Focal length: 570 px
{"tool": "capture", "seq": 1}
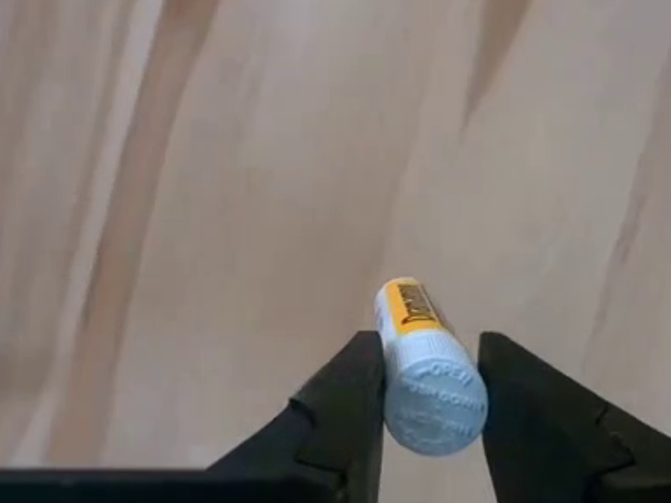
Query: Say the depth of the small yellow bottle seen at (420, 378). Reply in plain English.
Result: The small yellow bottle seen at (420, 378) is at a depth of 93 mm.
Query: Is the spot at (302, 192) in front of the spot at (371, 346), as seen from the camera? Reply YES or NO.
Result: NO
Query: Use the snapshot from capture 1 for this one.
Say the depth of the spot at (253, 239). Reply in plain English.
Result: The spot at (253, 239) appears at a camera distance of 198 mm.
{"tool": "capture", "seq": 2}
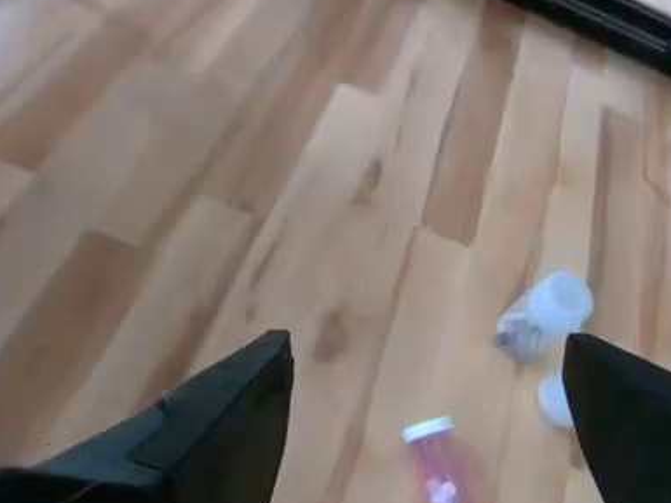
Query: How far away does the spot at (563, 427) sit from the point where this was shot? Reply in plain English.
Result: The distance from the camera to the spot at (563, 427) is 329 mm.
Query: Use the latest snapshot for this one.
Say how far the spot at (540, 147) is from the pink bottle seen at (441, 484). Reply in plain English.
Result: The spot at (540, 147) and the pink bottle seen at (441, 484) sit about 283 mm from each other.
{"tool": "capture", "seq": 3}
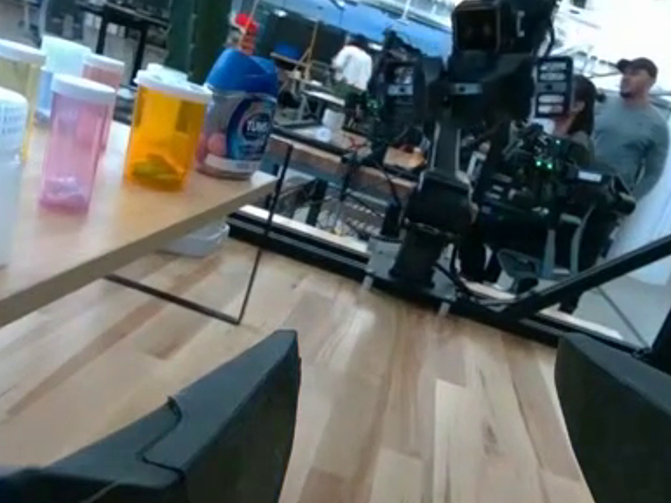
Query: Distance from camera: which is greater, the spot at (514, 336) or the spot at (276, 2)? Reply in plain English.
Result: Seen from the camera, of the spot at (514, 336) and the spot at (276, 2) the further one is the spot at (276, 2).
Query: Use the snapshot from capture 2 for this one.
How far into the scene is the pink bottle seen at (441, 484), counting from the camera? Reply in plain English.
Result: Looking through the camera, the pink bottle seen at (441, 484) is about 298 mm away.
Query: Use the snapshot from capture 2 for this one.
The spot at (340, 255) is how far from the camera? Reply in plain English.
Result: The spot at (340, 255) appears at a camera distance of 359 mm.
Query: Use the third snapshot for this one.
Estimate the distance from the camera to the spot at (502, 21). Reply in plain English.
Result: Along the camera's viewing axis, the spot at (502, 21) is 611 mm out.
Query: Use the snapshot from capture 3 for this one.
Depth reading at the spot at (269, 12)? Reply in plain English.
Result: The range from the camera to the spot at (269, 12) is 4635 mm.
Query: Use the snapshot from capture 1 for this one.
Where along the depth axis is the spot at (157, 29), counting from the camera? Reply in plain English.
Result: The camera sees the spot at (157, 29) at a depth of 188 mm.
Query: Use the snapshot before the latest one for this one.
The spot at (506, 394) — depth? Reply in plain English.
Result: Looking through the camera, the spot at (506, 394) is about 333 mm away.
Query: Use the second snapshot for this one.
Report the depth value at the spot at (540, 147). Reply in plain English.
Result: From where the picture was taken, the spot at (540, 147) is about 450 mm away.
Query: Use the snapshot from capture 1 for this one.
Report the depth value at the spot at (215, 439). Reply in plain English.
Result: The camera sees the spot at (215, 439) at a depth of 203 mm.
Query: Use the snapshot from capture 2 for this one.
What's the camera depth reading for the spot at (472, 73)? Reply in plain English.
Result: Along the camera's viewing axis, the spot at (472, 73) is 478 mm out.
